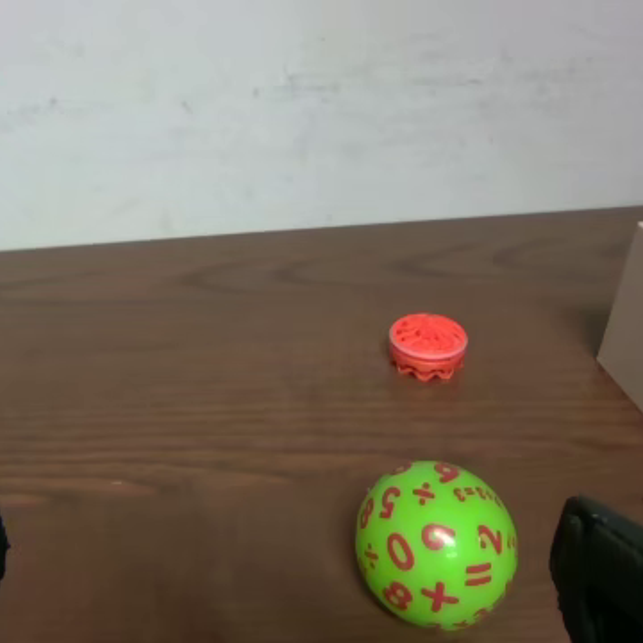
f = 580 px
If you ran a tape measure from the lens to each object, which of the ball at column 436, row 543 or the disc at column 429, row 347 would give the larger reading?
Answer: the disc
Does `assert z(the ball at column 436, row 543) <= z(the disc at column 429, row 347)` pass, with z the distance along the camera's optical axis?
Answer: yes
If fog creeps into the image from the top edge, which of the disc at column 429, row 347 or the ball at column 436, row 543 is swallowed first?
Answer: the disc
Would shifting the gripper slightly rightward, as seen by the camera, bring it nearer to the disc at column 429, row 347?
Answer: yes
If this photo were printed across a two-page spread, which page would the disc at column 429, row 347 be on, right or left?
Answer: right
